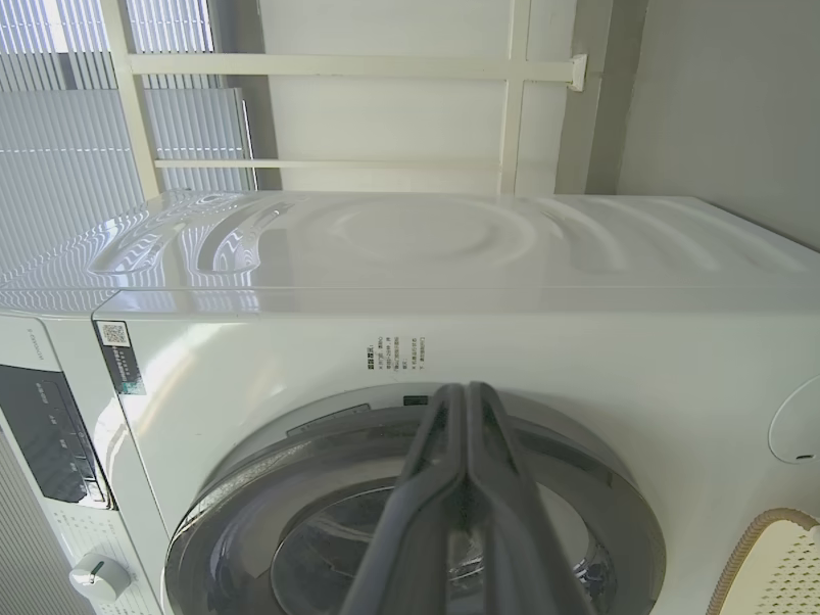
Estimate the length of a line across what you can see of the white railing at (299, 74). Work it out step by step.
Real size: about 88.5 cm
Edge pixels: (115, 74), (584, 74)
Size in pixels = 584 - 115 = 469 px
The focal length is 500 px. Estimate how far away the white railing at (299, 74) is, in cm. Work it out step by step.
Depth = focal length * real size / size in pixels = 500 * 88.5 / 469 = 94.3 cm
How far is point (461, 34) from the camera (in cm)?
100.1
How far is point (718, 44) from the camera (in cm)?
70.9
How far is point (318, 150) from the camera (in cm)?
108.9
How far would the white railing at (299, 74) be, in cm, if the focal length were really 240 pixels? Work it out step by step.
Depth = focal length * real size / size in pixels = 240 * 88.5 / 469 = 45.3 cm
